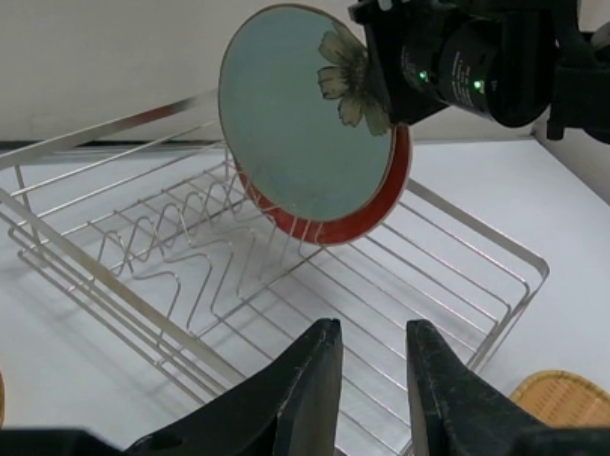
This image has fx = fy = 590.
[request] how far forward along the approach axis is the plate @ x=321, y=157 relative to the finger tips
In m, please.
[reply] Approx. 0.354 m.
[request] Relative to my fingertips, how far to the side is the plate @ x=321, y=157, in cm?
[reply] My estimate is 6.3 cm to the left.
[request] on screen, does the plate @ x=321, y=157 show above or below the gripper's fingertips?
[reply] The plate @ x=321, y=157 appears above the gripper's fingertips in the image.
